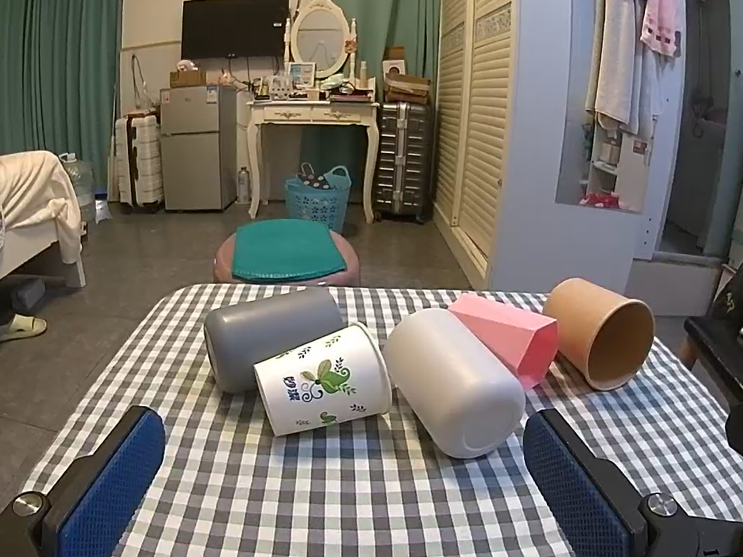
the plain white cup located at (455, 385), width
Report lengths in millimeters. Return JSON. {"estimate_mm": 66}
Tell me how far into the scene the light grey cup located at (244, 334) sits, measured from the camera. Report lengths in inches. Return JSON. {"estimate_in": 12.3}
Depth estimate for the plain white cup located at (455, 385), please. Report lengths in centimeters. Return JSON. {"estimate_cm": 26.1}
